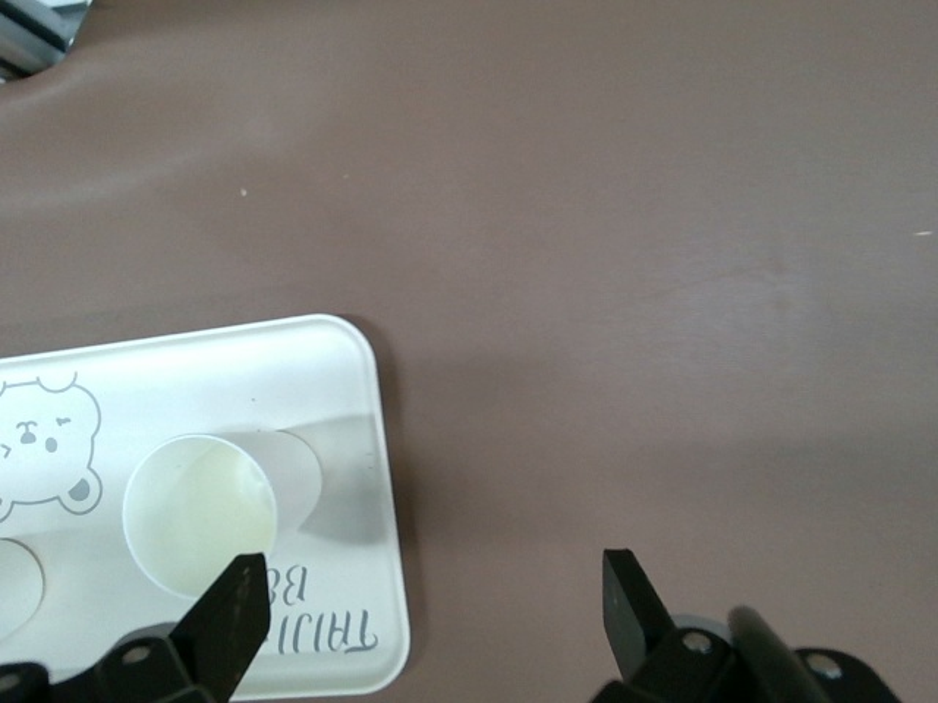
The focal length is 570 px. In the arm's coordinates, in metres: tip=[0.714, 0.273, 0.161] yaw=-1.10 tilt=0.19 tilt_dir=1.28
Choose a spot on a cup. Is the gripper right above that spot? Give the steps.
Cup: pixel (210, 498)
Where the gripper would land: (490, 460)
Error right in the image ≈ -0.173 m
Error up in the image ≈ -0.025 m
Image right, in the arm's axes = (cos(yaw), sin(yaw)) = (cos(-1.10), sin(-1.10)) = (0.454, -0.891)
Image up, in the arm's axes = (-sin(yaw), cos(yaw)) = (0.891, 0.454)
Move = error right · image right + error up · image up = -0.173 · (0.454, -0.891) + (-0.025) · (0.891, 0.454) = (-0.101, 0.143) m
New position = tip + move = (0.714, 0.273) + (-0.101, 0.143) = (0.613, 0.416) m
Length of the move = √((-0.101)² + 0.143²) = 0.175 m
Lined up (within 0.02 m)? 0.175 ≥ 0.02, so no
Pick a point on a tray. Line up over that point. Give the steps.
Tray: pixel (90, 409)
Where the gripper would land: (490, 460)
Error right in the image ≈ -0.255 m
Error up in the image ≈ 0.030 m
Image right, in the arm's axes = (cos(yaw), sin(yaw)) = (cos(-1.10), sin(-1.10)) = (0.454, -0.891)
Image up, in the arm's axes = (-sin(yaw), cos(yaw)) = (0.891, 0.454)
Move = error right · image right + error up · image up = -0.255 · (0.454, -0.891) + 0.030 · (0.891, 0.454) = (-0.089, 0.241) m
New position = tip + move = (0.714, 0.273) + (-0.089, 0.241) = (0.625, 0.514) m
Length of the move = √((-0.089)² + 0.241²) = 0.257 m
Already lined up (within 0.02 m)? 0.257 ≥ 0.02, so no
